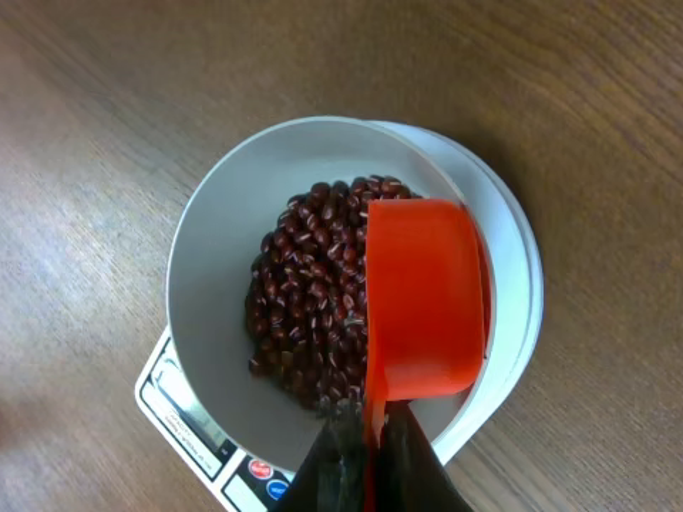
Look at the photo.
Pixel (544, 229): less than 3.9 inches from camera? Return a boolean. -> false
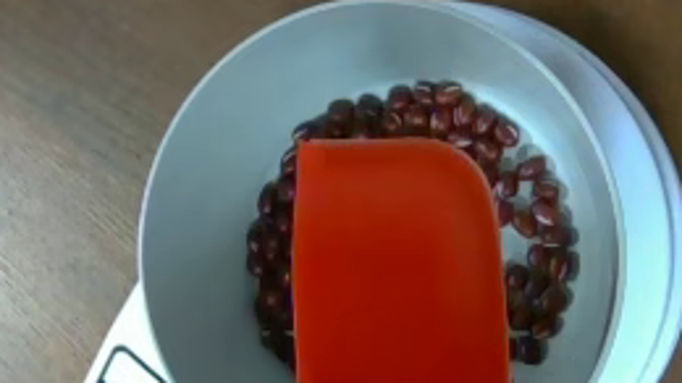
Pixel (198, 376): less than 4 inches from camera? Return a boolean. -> false
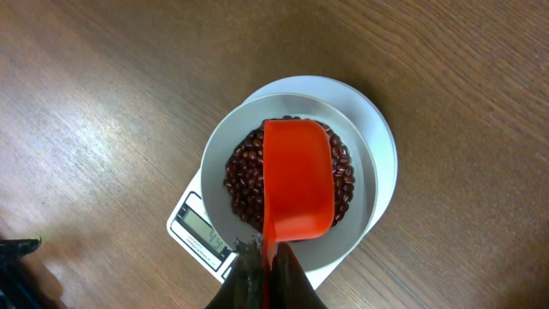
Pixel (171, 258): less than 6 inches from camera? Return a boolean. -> false
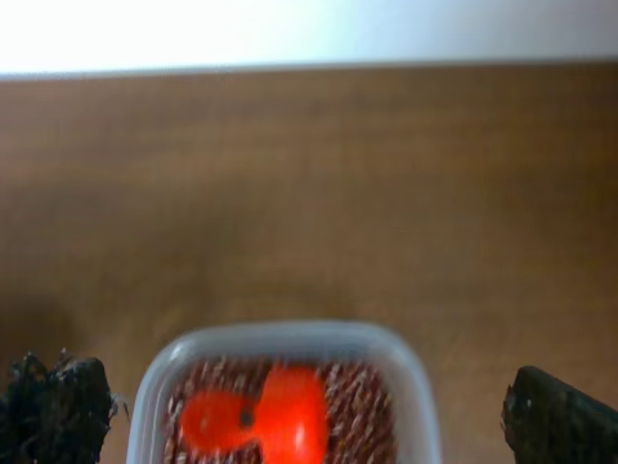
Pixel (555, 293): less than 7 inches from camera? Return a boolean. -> false
